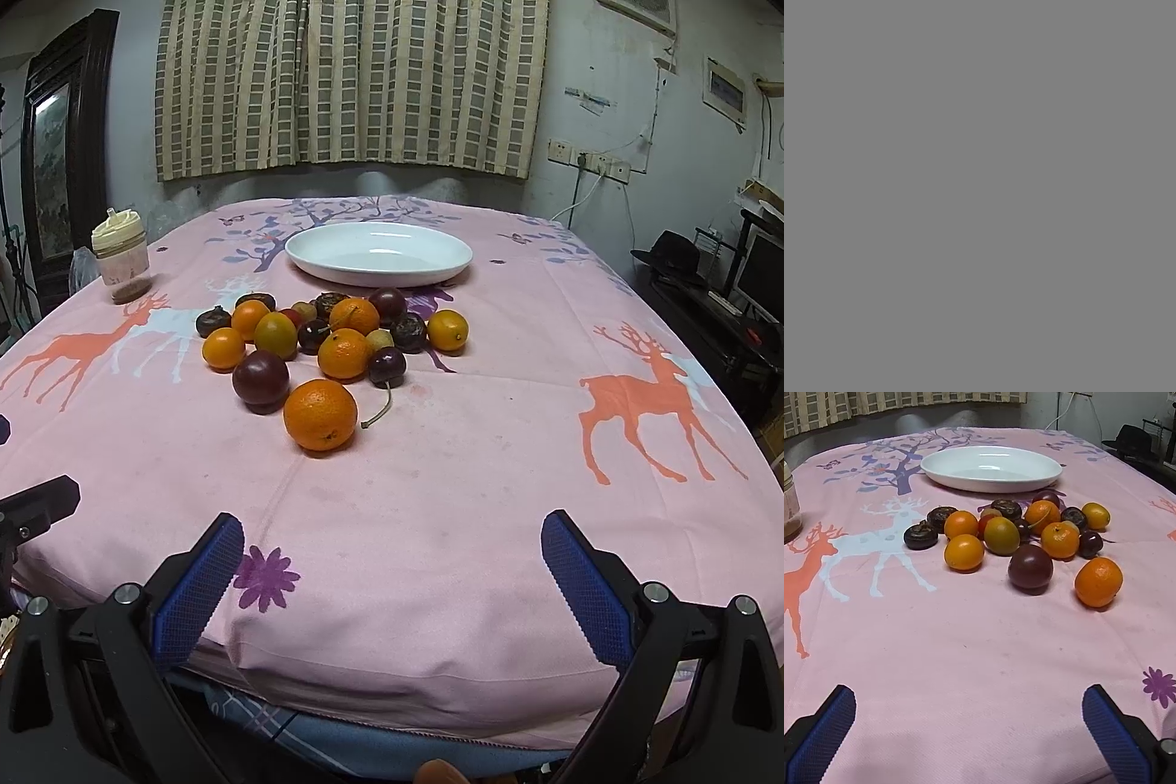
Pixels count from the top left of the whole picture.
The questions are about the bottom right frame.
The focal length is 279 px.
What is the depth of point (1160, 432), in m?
1.06
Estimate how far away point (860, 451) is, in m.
0.66
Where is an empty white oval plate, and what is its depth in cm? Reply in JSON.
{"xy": [953, 477], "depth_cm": 38.1}
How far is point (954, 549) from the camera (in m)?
0.27
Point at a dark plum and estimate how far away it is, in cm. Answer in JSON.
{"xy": [1029, 572], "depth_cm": 23.8}
